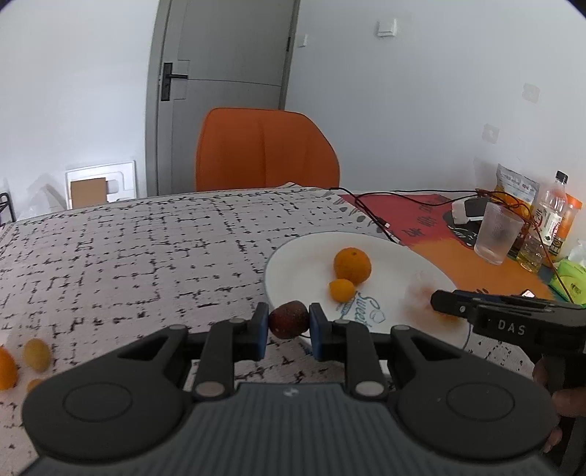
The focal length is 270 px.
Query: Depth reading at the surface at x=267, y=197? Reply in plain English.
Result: The estimated depth of the surface at x=267, y=197 from the camera is 505 mm.
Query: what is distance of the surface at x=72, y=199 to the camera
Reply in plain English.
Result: The surface at x=72, y=199 is at a depth of 1203 mm.
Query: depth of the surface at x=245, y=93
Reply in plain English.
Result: Relative to the camera, the surface at x=245, y=93 sits at a depth of 1485 mm.
